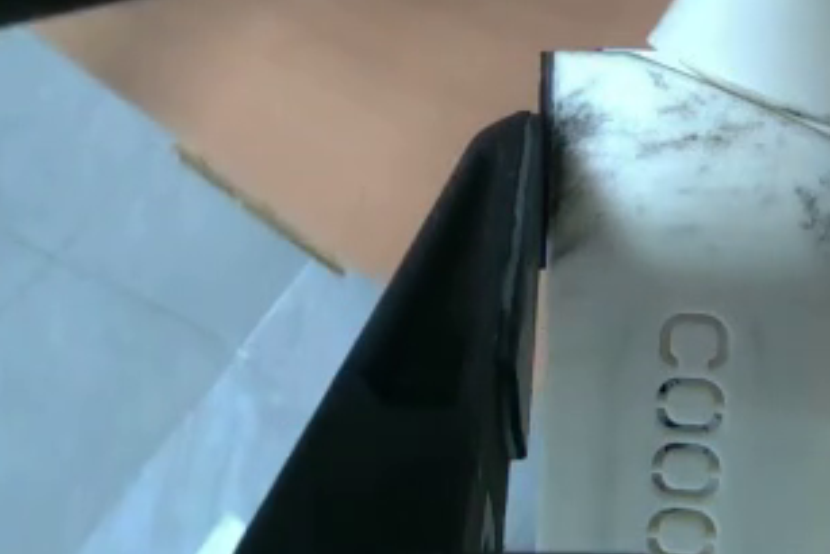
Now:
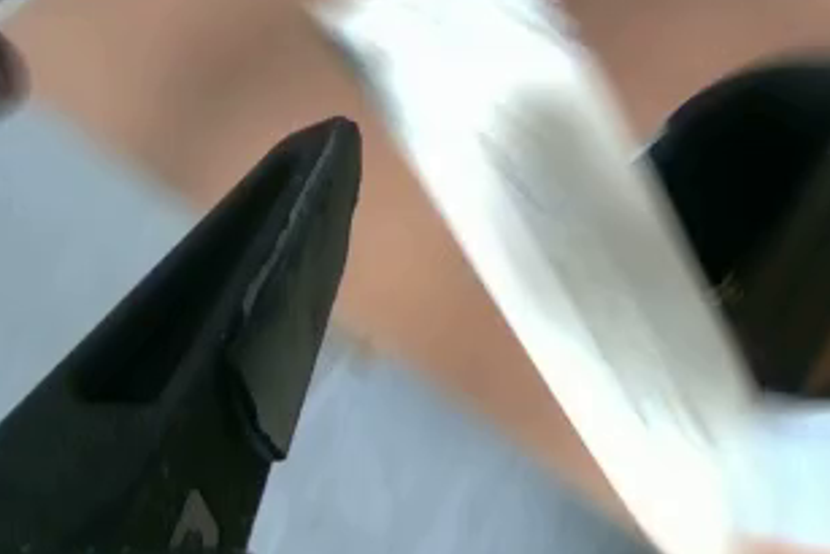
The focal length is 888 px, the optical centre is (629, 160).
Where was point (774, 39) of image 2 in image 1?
out of view
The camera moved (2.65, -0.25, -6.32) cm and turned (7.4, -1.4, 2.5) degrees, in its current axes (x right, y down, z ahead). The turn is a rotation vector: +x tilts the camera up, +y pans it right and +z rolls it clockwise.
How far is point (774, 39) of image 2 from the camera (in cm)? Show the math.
Same point in image 1: out of view, so can't triangulate
Depth by eye ~ 67.1 cm
